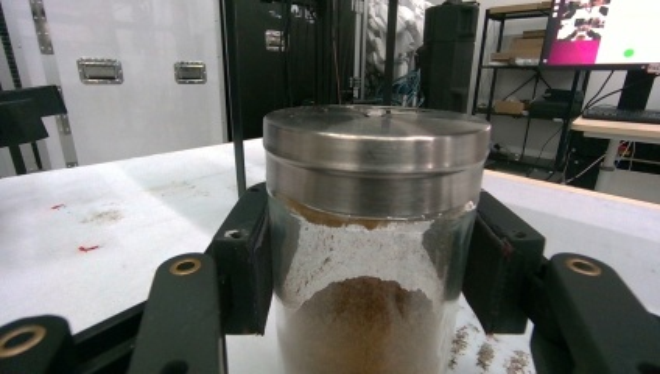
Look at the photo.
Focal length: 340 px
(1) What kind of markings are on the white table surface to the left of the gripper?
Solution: Small red marks and brownish smudges
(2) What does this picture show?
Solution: A black robotic gripper holds a clear jar of brown powder with a silver lid over a white table, with cases, shelves and a monitor in the background.
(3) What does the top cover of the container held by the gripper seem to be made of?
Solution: Brushed metal
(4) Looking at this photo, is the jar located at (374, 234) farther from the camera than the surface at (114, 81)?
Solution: No
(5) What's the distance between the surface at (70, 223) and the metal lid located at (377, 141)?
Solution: 285 mm
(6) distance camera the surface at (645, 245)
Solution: 231 mm
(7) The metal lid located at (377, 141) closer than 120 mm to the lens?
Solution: Yes
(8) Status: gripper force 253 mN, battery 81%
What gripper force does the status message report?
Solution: 253 mN
